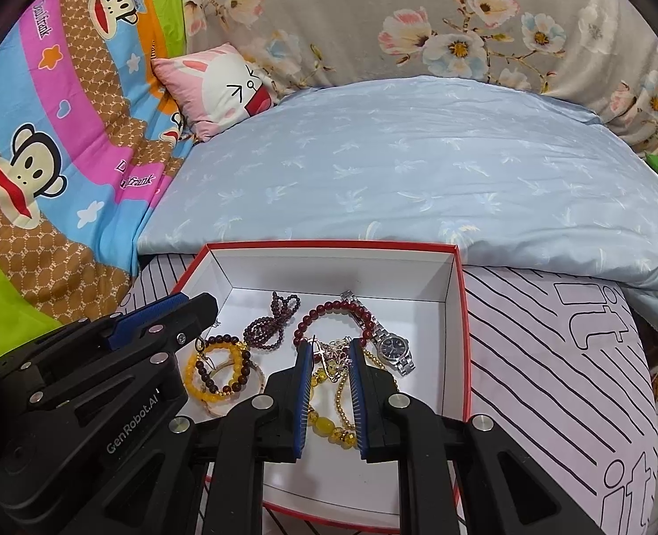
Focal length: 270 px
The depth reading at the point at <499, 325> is 19.6 centimeters.
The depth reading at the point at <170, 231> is 34.9 centimeters.
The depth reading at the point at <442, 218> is 25.1 centimeters.
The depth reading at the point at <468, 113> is 51.2 centimeters.
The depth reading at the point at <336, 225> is 27.4 centimeters.
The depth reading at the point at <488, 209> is 25.3 centimeters.
